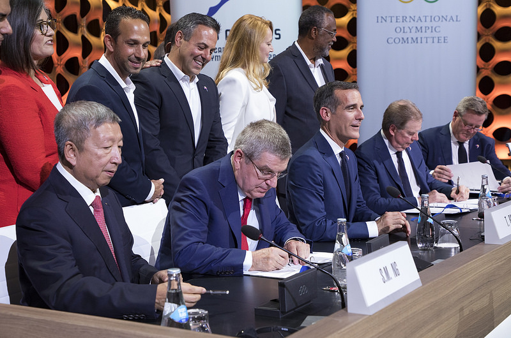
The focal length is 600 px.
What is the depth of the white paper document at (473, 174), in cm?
400.0
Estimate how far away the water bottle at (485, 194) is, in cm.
306.4
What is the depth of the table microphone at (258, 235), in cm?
191.6
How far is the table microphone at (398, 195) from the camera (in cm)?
249.6
